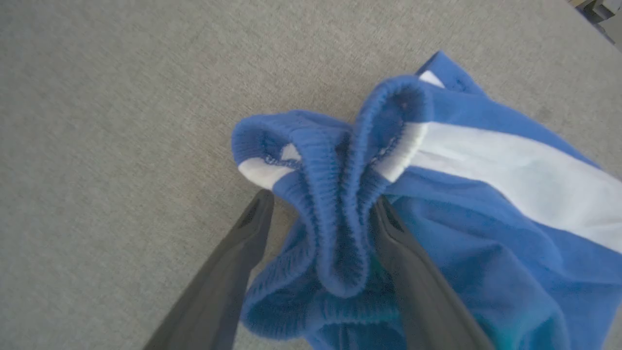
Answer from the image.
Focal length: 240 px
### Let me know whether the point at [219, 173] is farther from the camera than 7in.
no

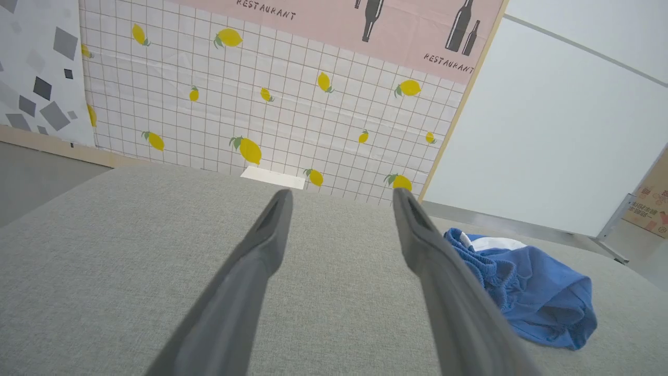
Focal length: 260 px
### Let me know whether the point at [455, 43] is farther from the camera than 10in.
yes

